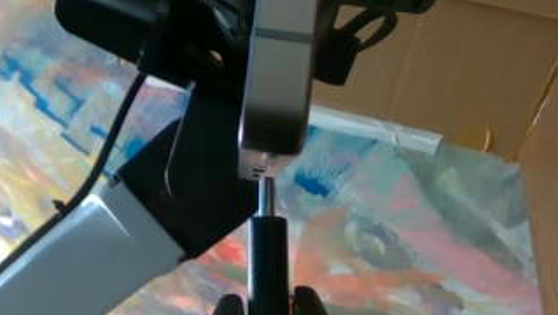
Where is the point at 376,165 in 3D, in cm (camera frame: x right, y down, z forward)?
(15.1, 1.1, 89.2)

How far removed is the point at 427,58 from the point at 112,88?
0.489 meters

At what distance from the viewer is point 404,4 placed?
0.165 metres

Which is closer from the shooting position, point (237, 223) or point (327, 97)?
point (237, 223)

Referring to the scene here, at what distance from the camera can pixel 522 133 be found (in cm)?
77.2

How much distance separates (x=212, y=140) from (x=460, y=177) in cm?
69.0

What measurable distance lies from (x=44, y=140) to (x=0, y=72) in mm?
149

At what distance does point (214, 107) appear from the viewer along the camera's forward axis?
25.2 centimetres

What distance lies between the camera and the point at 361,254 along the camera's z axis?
3.367 ft

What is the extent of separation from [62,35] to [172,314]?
70.7 cm

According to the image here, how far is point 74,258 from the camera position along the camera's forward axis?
0.277m

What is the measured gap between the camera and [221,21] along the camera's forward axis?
0.214 m

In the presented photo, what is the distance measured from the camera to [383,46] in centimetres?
74.1

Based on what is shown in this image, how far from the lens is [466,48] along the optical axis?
0.714 m

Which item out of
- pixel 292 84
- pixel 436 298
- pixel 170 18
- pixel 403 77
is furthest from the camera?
pixel 436 298

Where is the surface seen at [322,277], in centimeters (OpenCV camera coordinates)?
(8.1, 22.5, 109.1)

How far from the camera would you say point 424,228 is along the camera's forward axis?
949 mm

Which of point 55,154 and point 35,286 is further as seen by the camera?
point 55,154

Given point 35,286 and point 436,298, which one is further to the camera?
point 436,298

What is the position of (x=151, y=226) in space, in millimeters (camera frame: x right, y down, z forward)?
(-59, 31, 261)

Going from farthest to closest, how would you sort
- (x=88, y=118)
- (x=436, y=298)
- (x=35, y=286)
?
1. (x=436, y=298)
2. (x=88, y=118)
3. (x=35, y=286)

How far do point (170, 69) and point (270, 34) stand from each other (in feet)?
0.656
